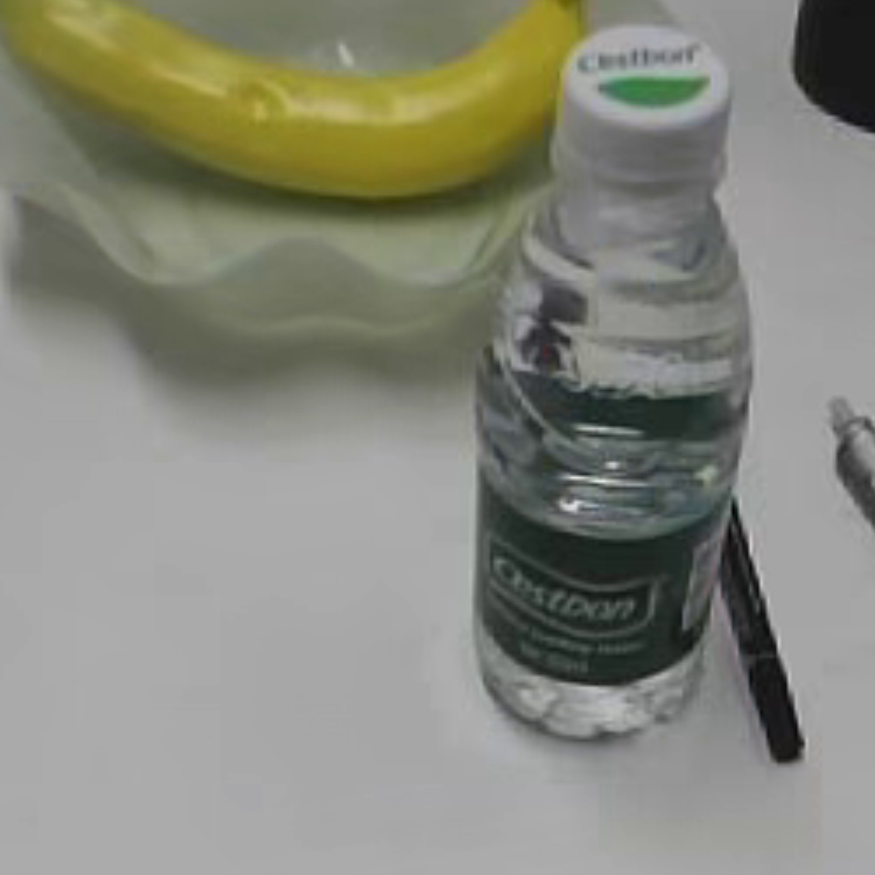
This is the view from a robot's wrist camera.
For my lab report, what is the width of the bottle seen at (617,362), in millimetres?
~56 millimetres
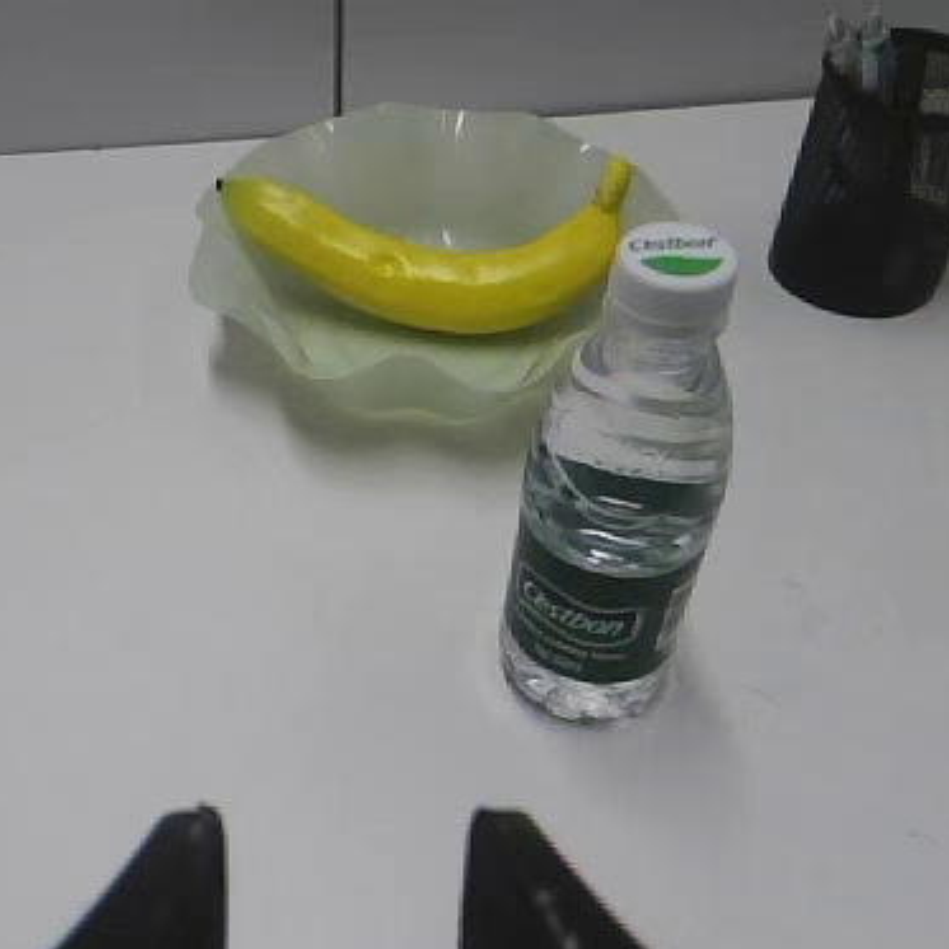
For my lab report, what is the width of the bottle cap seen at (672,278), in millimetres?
~30 millimetres
